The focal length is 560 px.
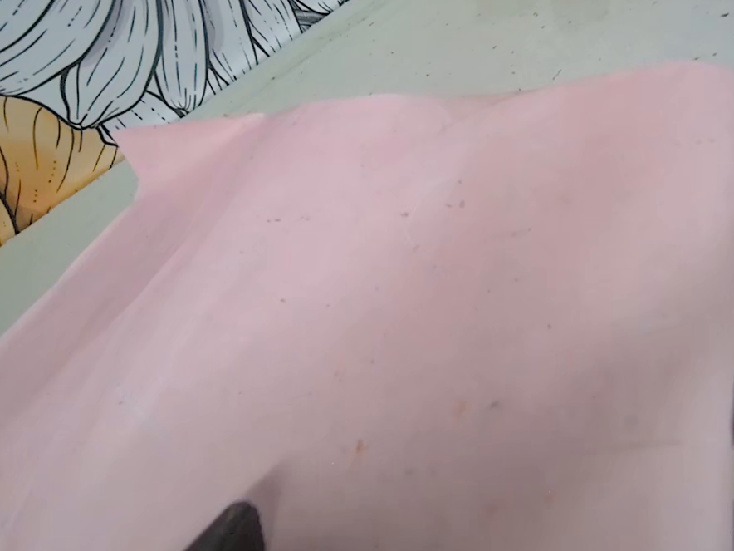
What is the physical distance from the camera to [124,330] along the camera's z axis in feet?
0.534

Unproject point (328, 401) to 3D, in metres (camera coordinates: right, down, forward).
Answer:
(-0.006, 0.022, 0.116)

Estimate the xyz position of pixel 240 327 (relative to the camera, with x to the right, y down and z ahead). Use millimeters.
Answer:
(-27, 10, 141)

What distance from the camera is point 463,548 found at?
86mm

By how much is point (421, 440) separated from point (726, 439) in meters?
0.049

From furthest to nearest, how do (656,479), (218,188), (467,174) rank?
(218,188)
(467,174)
(656,479)

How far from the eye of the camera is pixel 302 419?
0.384ft

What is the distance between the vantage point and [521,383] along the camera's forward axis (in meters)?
0.094

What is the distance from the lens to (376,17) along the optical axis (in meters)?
0.377

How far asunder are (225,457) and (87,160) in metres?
0.387

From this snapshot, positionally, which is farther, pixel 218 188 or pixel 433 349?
pixel 218 188

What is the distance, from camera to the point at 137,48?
421 mm

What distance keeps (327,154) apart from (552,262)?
3.20 inches

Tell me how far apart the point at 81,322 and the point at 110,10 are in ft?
0.988

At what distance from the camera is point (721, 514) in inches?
2.77

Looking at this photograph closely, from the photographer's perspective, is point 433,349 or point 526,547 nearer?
point 526,547

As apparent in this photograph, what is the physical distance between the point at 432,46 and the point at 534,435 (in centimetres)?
28.1

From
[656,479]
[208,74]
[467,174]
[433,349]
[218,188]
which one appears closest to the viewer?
[656,479]

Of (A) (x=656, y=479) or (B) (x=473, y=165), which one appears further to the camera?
(B) (x=473, y=165)

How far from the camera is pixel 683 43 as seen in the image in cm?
22.7

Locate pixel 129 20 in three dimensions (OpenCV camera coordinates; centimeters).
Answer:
(-15.6, -16.4, 41.0)

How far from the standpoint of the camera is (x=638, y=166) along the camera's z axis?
0.336 ft

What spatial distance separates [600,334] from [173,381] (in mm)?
97
